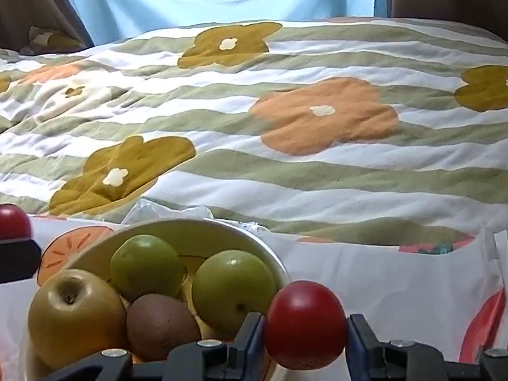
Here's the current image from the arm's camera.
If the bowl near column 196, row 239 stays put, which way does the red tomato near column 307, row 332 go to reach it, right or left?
Left.
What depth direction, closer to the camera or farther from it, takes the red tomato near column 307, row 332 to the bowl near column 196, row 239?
Farther.
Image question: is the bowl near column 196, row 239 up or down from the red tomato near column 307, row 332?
Up.
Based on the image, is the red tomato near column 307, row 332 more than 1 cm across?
Yes.
